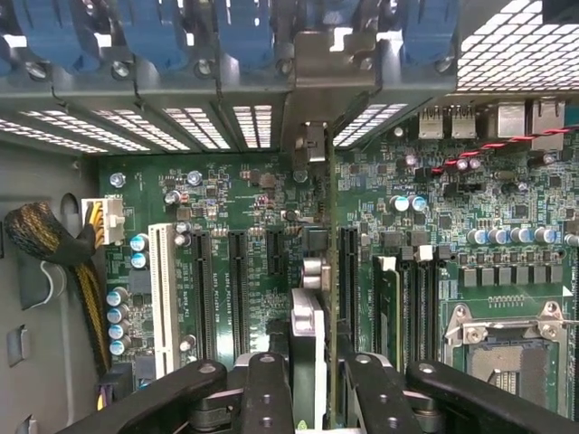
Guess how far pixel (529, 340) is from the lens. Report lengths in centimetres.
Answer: 20.9
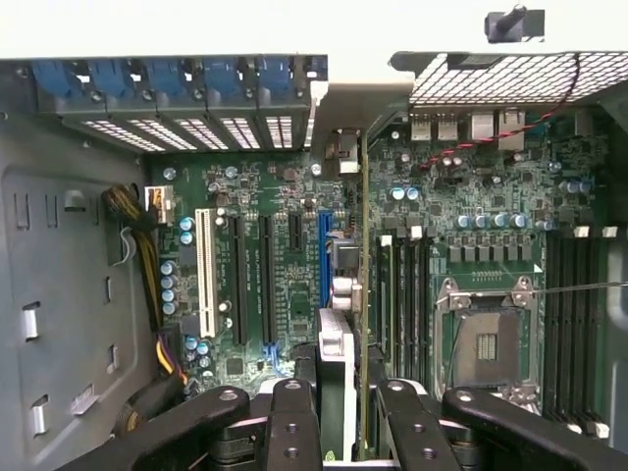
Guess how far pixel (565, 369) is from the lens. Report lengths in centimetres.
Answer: 28.3
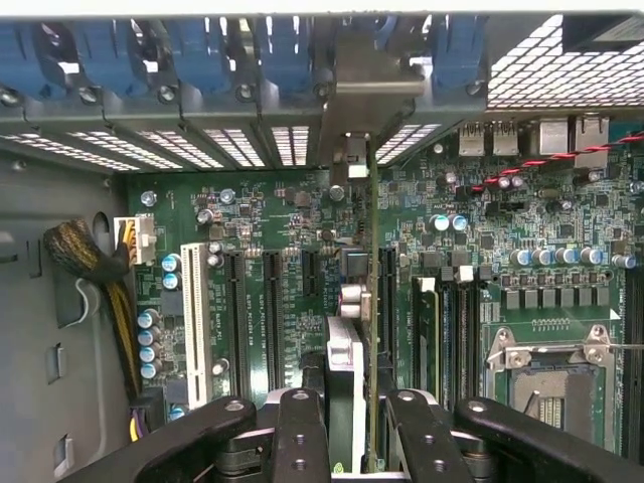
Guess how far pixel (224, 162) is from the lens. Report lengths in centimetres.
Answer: 18.2
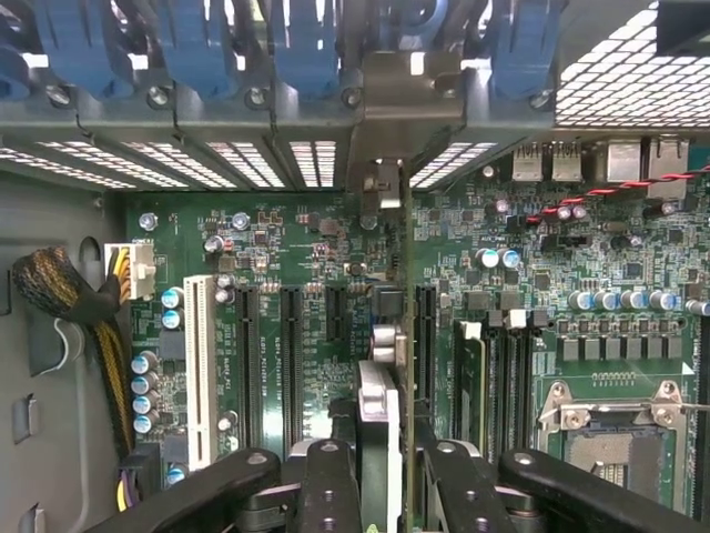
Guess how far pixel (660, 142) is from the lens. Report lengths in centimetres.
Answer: 17.7
